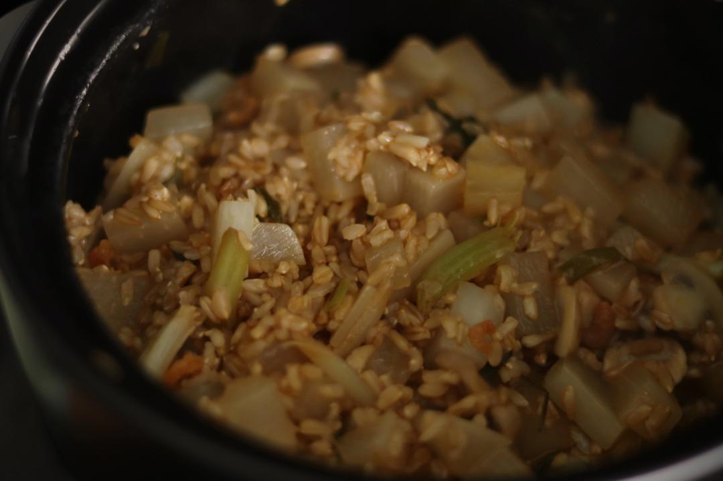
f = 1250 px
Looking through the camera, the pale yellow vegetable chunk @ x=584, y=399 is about 294 mm away.
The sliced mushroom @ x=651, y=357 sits 307 mm from the camera.
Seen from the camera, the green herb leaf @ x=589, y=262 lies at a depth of 313 mm.
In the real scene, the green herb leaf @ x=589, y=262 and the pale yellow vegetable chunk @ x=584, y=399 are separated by 37 mm, point to point.
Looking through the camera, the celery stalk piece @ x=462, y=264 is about 302 mm away.
